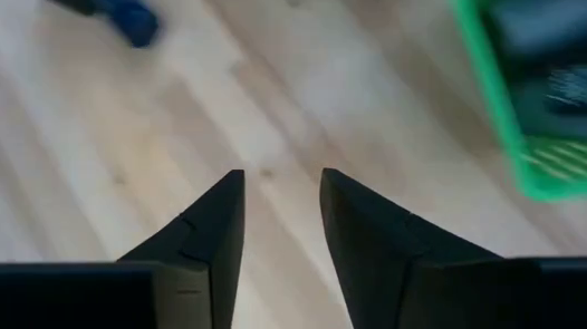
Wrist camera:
Operator: Along the tool's pointing axis, how far past the tip is the green basket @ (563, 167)?
Robot: About 4.3 centimetres along the axis.
Operator: If I wanted my jaws lined up with the green basket, how far would I slide sideways?
Robot: Just about 12.2 centimetres right.
